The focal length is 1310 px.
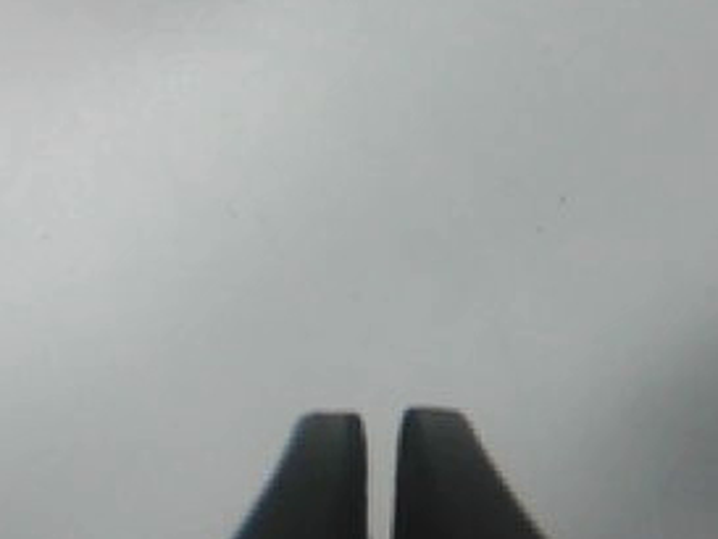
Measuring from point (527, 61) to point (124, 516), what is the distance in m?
0.12

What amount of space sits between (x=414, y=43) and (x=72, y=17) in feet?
0.22

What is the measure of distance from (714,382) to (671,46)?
0.06 m

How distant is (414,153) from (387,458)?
0.06m

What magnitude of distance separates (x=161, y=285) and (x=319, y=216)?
1.31 inches

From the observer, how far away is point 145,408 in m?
0.25

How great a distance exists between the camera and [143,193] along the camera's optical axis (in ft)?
0.83

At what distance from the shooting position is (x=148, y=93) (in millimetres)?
252

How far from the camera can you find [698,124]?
0.24 metres

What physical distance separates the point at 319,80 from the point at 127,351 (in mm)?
64

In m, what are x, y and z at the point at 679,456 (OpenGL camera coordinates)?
(0.059, -0.034, -0.244)

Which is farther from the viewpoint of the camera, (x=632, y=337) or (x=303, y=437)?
(x=632, y=337)

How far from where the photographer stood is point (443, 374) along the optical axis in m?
0.25

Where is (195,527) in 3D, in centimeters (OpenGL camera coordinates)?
(-3.1, -4.9, -25.5)

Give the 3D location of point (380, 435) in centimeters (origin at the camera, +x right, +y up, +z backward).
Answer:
(0.4, -3.1, -25.0)

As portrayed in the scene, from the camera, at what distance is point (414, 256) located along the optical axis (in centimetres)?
24.8

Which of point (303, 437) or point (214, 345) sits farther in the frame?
point (214, 345)

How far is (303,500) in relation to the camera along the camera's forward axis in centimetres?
10.0

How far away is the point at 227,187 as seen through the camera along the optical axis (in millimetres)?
251

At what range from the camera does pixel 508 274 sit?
0.808 feet
